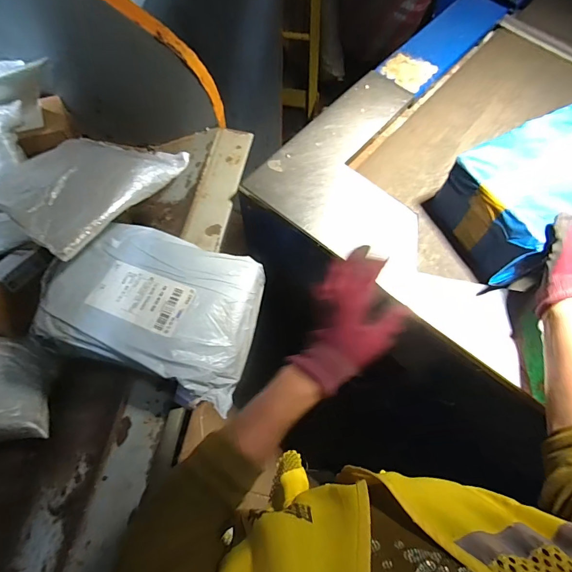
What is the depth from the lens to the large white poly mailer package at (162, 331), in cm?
53.7
